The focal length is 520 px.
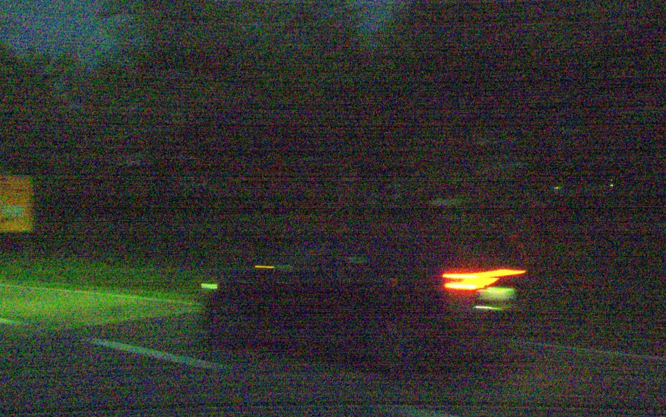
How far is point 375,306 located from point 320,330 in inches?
36.4

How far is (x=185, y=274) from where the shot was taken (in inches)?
734

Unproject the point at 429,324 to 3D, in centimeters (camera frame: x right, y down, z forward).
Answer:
(103, 118, 549)

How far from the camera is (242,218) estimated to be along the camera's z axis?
61.2 feet

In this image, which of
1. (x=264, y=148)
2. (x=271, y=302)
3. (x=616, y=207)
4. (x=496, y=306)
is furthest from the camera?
(x=264, y=148)

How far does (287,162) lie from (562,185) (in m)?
8.75

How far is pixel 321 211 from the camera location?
56.2ft

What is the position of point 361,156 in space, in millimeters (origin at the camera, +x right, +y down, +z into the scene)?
(858, -1491, 15613)

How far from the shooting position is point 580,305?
33.0ft

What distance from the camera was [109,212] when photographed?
92.1 ft

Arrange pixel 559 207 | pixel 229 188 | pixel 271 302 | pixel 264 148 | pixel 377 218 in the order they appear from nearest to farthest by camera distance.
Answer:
pixel 271 302, pixel 559 207, pixel 377 218, pixel 264 148, pixel 229 188

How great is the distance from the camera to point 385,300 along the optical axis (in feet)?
19.3

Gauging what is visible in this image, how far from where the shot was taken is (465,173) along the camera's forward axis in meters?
14.3

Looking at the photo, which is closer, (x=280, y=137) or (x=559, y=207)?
(x=559, y=207)

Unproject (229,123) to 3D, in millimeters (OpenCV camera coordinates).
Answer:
(-3417, -2704, 17983)

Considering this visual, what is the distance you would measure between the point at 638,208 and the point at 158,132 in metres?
17.9

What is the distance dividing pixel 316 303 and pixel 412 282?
1379mm

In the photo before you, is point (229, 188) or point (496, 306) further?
point (229, 188)

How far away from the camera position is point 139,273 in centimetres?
2049

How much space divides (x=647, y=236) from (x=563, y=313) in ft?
11.0

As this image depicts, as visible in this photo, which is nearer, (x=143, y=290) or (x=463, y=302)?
(x=463, y=302)

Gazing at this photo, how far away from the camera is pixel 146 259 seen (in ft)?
71.7

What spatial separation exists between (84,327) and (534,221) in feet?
34.7
